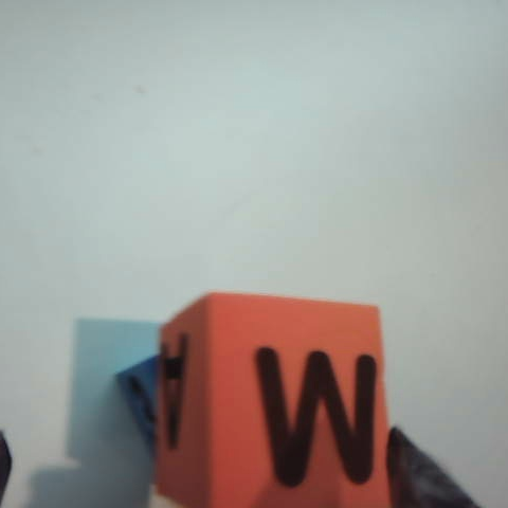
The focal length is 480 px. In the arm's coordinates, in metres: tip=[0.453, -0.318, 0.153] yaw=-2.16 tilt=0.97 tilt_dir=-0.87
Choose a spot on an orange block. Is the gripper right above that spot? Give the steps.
Orange block: pixel (275, 414)
Where the gripper would land: (111, 454)
Error right in the image ≈ 0.021 m
Error up in the image ≈ 0.008 m
Image right, in the arm's axes = (cos(yaw), sin(yaw)) = (cos(-2.16), sin(-2.16)) = (-0.556, -0.831)
Image up, in the arm's axes = (-sin(yaw), cos(yaw)) = (0.831, -0.556)
Move = error right · image right + error up · image up = 0.021 · (-0.556, -0.831) + 0.008 · (0.831, -0.556) = (-0.005, -0.022) m
New position = tip + move = (0.453, -0.318) + (-0.005, -0.022) = (0.448, -0.340) m
Distance to move = √((-0.005)² + (-0.022)²) = 0.023 m
Lined up (within 0.02 m)? 0.023 ≥ 0.02, so no
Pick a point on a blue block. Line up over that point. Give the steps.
Blue block: pixel (141, 396)
Where the gripper would land: (111, 454)
Error right in the image ≈ 0.004 m
Error up in the image ≈ 0.019 m
Image right, in the arm's axes = (cos(yaw), sin(yaw)) = (cos(-2.16), sin(-2.16)) = (-0.556, -0.831)
Image up, in the arm's axes = (-sin(yaw), cos(yaw)) = (0.831, -0.556)
Move = error right · image right + error up · image up = 0.004 · (-0.556, -0.831) + 0.019 · (0.831, -0.556) = (0.014, -0.014) m
New position = tip + move = (0.453, -0.318) + (0.014, -0.014) = (0.467, -0.332) m
Distance to move = √(0.014² + (-0.014)²) = 0.01980 m
Lined up to begin with (within 0.02 m)? 0.01980 < 0.02, so yes
